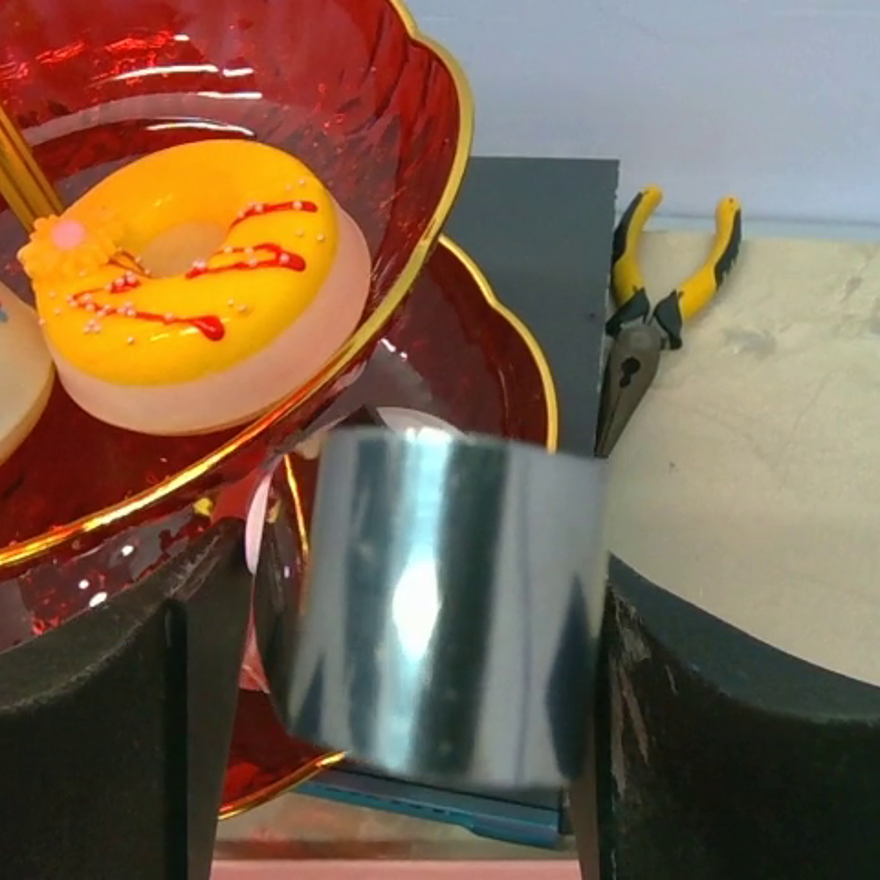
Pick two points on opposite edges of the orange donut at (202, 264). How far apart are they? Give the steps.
Real size: about 6.3 cm
Edges: (59, 375), (332, 199)
Apparent size = sqrt((332 - 59)^2 + (375 - 199)^2) = 325 px
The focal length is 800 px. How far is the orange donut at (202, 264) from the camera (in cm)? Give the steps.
Distance from the camera = focal length * real size / apparent size = 800 * 6.3 / 325 = 15.5 cm
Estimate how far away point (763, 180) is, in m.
0.40
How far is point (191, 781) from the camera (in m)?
0.10
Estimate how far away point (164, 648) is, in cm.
9.2
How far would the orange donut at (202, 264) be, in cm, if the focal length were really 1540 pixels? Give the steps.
Distance from the camera = focal length * real size / apparent size = 1540 * 6.3 / 325 = 29.9 cm
